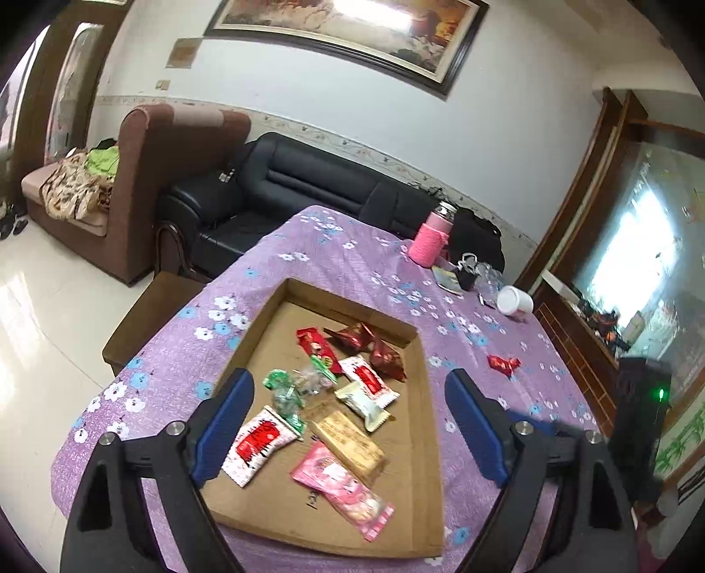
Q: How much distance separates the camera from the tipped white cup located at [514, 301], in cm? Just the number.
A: 68.4
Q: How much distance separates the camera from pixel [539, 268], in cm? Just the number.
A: 159.6
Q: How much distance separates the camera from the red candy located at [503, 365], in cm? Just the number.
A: 46.2
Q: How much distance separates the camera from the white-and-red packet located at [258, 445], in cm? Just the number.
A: 18.6
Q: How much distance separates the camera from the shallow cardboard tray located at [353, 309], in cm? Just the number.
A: 37.6
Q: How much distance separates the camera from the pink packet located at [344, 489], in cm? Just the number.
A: 17.4
